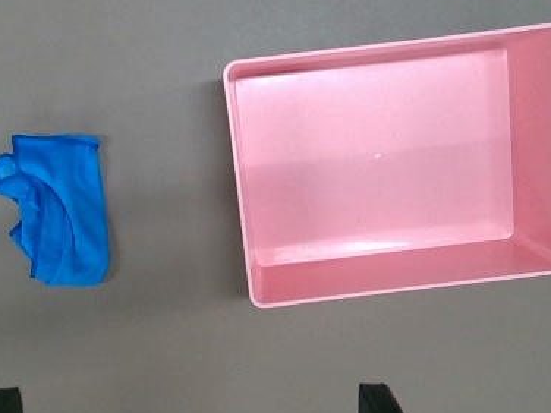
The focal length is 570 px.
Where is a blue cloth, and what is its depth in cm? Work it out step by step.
Location: (52, 176)
Opposite edges: (39, 137), (54, 284)
Size in pixels = sqrt((54 - 39)**2 + (284 - 137)**2) = 148 px
True size ~ 16.5 cm
Depth = focal length * true size / size in pixels = 570 * 16.5 / 148 = 63.5 cm
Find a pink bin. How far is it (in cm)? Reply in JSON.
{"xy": [406, 164], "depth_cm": 63.1}
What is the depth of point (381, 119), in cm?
62.3
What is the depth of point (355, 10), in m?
0.605
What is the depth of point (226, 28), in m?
0.610
